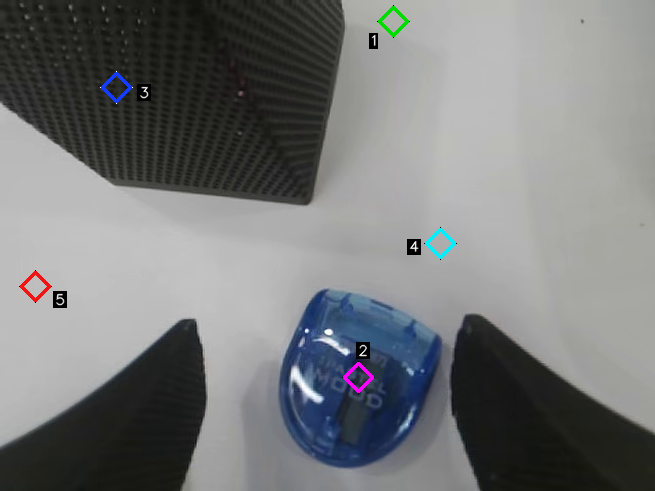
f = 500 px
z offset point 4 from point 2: 1 inch
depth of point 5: 7 inches
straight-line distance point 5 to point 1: 6 inches
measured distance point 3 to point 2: 3 inches
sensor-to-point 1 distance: 7 inches
